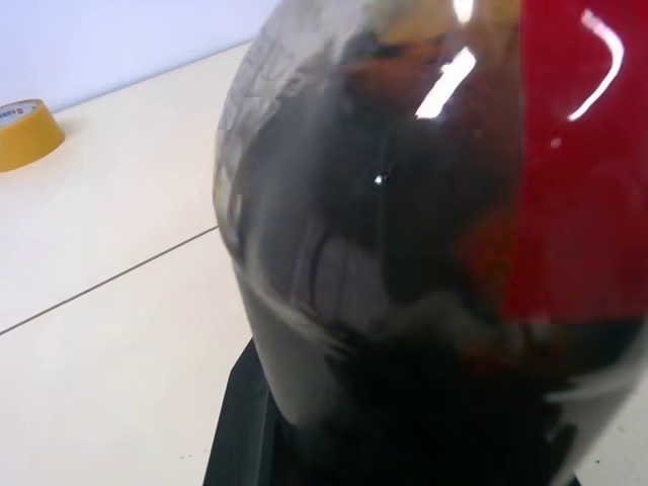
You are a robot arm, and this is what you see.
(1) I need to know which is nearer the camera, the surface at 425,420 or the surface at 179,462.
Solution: The surface at 425,420
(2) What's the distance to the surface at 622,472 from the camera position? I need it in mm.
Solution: 123 millimetres
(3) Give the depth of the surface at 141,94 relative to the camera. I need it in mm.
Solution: 480 millimetres
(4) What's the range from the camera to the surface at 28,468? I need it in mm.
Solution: 155 millimetres
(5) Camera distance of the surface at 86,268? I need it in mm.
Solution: 244 millimetres
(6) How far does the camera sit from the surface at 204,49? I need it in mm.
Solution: 544 millimetres
